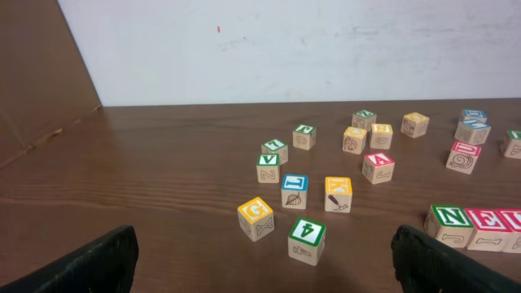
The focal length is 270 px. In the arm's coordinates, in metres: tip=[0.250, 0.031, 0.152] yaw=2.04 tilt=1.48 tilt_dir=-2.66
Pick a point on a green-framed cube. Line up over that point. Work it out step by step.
Green-framed cube: pixel (307, 239)
Going straight down, the gripper lands: below the picture
Offset right in the picture ≈ 0.034 m
Offset up in the picture ≈ 0.107 m
Picture right, in the arm's axes = (cos(yaw), sin(yaw)) = (cos(2.04), sin(2.04)) = (-0.452, 0.892)
Picture up, in the arm's axes = (-sin(yaw), cos(yaw)) = (-0.892, -0.452)
Move = offset right × picture right + offset up × picture up = 0.034 × (-0.452, 0.892) + 0.107 × (-0.892, -0.452) = (-0.111, -0.018) m
Goal = tip + move = (0.250, 0.031) + (-0.111, -0.018) = (0.139, 0.013) m
Distance to move = √((-0.111)² + (-0.018)²) = 0.112 m
Lined up already (within 0.02 m)? 0.112 ≥ 0.02, so no
